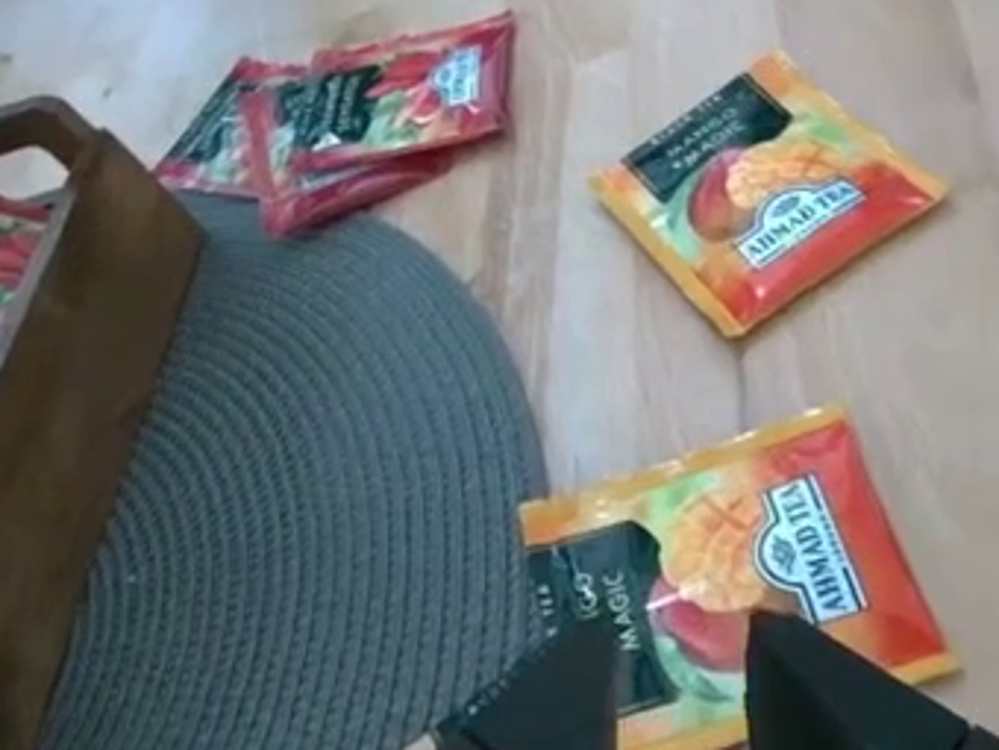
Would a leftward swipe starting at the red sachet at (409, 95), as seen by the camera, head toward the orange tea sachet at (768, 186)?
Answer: no
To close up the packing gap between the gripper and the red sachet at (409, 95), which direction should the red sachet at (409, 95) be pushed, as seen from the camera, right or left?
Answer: right
